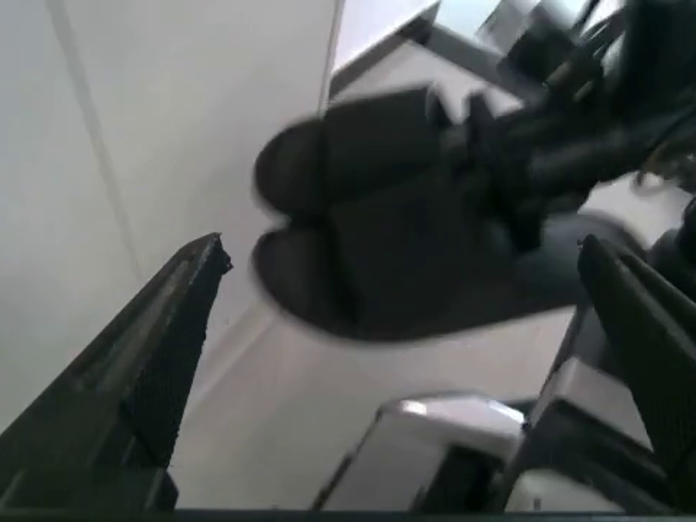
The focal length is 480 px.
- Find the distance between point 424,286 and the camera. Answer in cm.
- 29.2cm
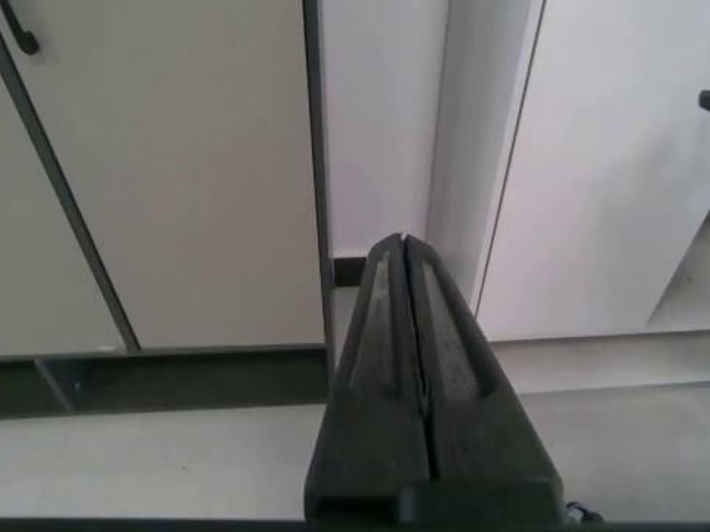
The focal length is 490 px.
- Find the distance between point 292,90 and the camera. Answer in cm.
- 36.5cm
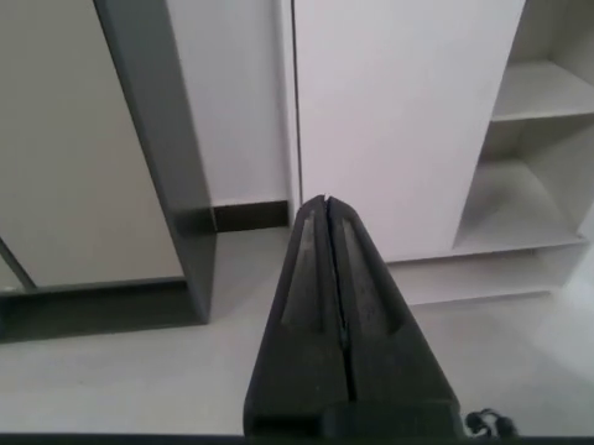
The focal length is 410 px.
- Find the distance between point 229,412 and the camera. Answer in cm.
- 55.1cm
